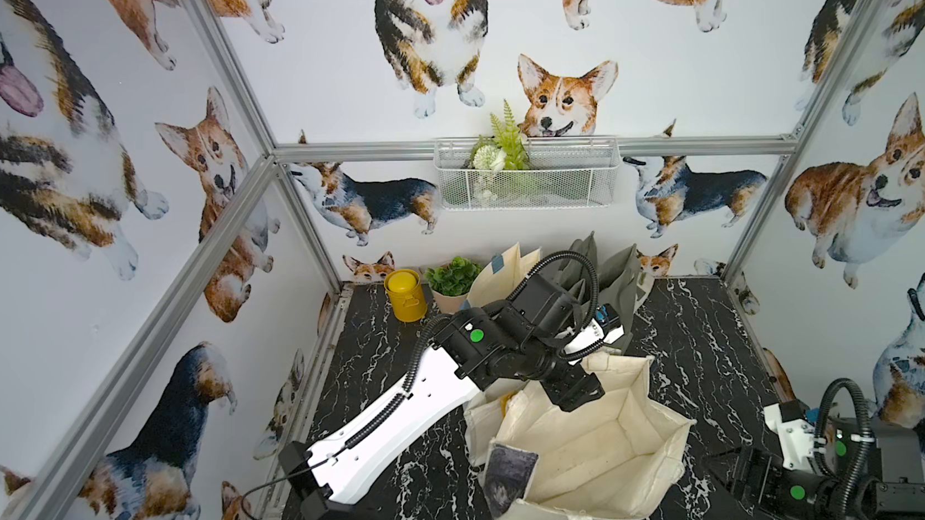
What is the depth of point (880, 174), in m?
0.772
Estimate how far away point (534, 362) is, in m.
0.527
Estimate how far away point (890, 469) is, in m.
0.395
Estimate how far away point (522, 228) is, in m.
1.137
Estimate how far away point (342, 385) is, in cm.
101.9
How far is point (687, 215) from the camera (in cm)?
112.0
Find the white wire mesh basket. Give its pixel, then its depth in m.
(519, 177), 0.868 m
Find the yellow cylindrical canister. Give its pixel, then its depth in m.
(407, 299), 1.081 m
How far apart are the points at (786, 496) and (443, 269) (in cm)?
82.1
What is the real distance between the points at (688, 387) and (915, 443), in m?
0.620
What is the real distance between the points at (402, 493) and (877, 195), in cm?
109.2
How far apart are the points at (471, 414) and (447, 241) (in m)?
0.601
